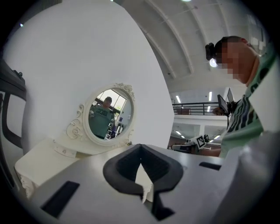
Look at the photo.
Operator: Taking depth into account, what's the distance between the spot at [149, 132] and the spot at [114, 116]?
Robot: 622 mm
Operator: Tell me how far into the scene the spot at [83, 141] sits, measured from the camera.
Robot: 449 mm
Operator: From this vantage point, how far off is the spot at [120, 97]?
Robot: 730 mm
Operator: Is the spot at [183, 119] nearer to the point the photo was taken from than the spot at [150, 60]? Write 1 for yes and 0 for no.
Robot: 0
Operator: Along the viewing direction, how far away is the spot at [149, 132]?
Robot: 1030 mm
